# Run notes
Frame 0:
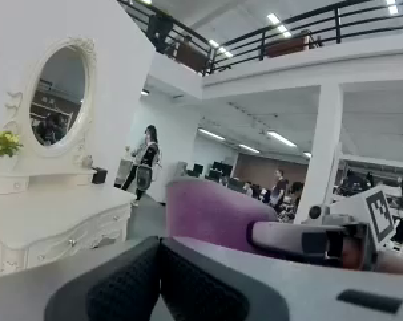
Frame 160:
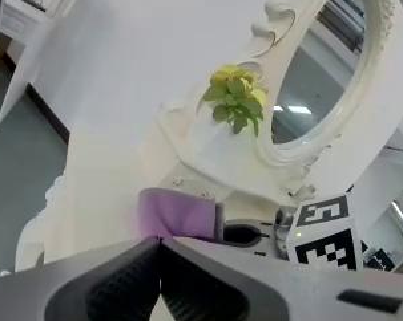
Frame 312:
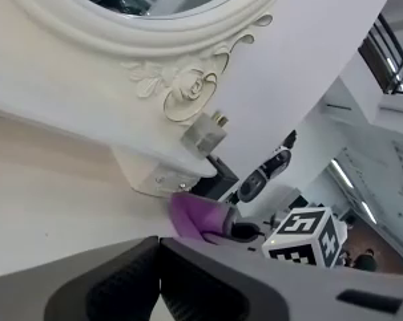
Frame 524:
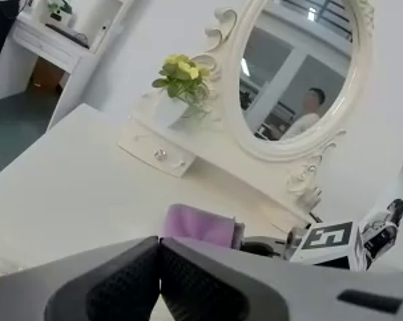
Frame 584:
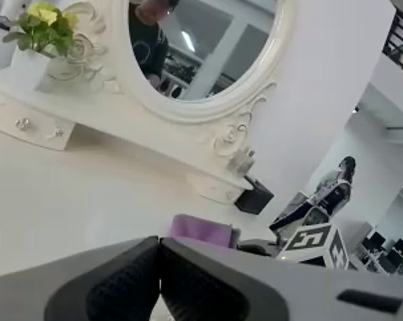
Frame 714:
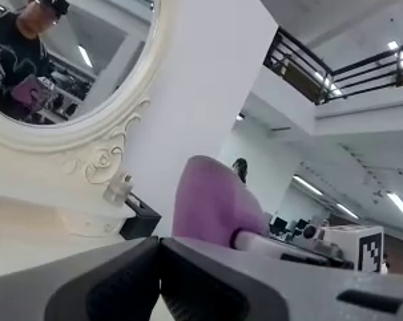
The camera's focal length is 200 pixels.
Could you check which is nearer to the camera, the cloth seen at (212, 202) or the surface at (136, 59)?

Should be the cloth seen at (212, 202).

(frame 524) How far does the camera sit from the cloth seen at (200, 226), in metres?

Somewhere near 0.294 m.

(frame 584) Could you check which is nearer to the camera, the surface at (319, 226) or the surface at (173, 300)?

It's the surface at (173, 300).

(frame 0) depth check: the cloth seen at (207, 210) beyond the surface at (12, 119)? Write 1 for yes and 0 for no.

0

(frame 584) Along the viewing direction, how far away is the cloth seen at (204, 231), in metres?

Somewhere near 0.336 m.

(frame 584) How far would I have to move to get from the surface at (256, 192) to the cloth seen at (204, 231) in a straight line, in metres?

Around 0.384 m.

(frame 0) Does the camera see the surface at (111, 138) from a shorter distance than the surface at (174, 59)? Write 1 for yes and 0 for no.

1

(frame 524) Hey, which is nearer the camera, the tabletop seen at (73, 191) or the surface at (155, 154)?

The tabletop seen at (73, 191) is closest.

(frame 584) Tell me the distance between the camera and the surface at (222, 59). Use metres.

It's about 2.931 m away.

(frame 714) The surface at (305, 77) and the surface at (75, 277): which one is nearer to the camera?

The closer one is the surface at (75, 277).

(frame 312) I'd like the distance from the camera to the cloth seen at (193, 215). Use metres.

That's 0.350 m.

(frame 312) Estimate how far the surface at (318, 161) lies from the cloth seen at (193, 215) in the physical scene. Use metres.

Best guess: 4.073 m.

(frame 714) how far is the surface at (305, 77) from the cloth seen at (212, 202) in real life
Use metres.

My estimate is 3.762 m.

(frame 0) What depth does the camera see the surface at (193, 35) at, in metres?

The depth is 3.720 m.

